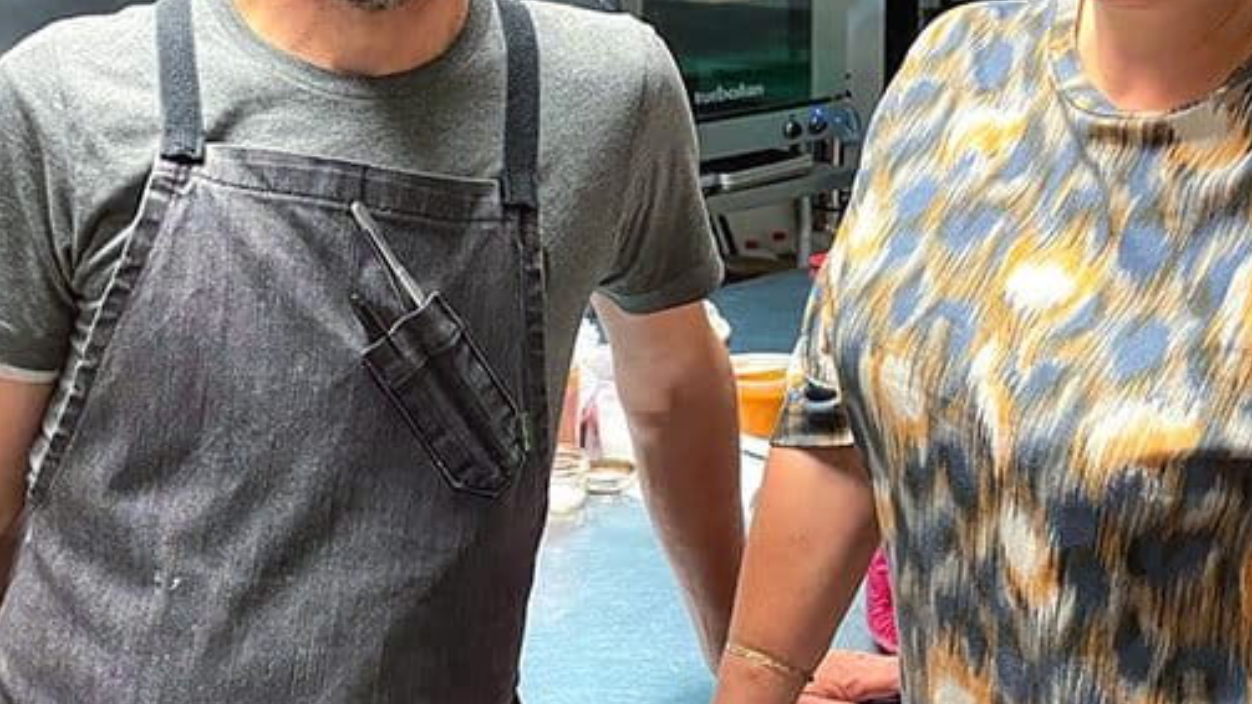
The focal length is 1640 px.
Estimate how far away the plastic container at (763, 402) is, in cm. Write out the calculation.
Endpoints: (759, 354), (759, 440)
True size ≈ 9.1 cm
Size in pixels = 440 − 354 = 86 px
Depth = focal length × true size / size in pixels = 1640 × 9.1 / 86 = 173.5 cm
